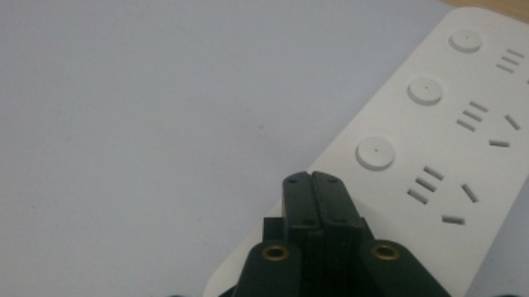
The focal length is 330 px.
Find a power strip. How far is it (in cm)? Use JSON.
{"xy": [432, 155], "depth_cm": 12.7}
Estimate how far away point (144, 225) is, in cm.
14.9
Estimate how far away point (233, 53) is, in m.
0.205
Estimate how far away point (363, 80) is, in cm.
19.1
